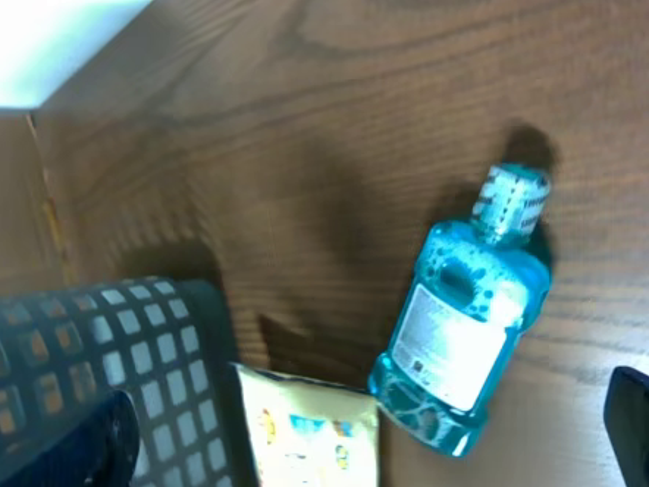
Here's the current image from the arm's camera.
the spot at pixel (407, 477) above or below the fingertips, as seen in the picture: below
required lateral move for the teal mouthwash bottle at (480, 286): right
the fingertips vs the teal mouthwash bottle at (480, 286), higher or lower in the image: lower
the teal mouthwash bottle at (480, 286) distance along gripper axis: 0.15 m
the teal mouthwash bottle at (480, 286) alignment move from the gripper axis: right by 0.06 m, then down by 0.05 m
